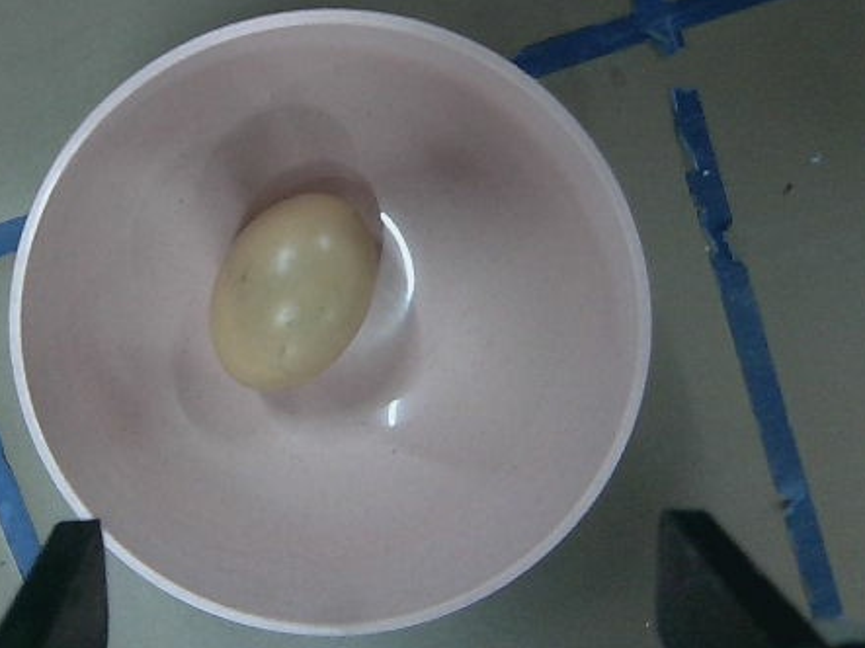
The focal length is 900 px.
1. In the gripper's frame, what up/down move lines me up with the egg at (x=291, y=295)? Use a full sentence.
In gripper coordinates, the vertical correction needed to align with the egg at (x=291, y=295) is 28 millimetres up.
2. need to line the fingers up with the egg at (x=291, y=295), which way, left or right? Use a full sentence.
Measured against the claw, the egg at (x=291, y=295) lies left.
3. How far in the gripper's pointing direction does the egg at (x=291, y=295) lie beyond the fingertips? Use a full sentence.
The approach-axis offset between the TCP and the egg at (x=291, y=295) is 81 millimetres.
